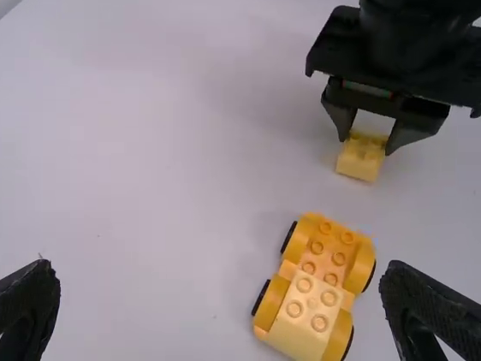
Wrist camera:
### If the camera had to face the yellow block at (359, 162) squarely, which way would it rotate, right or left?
right

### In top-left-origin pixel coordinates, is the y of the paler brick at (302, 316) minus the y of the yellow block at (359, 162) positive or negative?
positive

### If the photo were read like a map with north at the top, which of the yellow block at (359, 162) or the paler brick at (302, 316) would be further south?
the paler brick

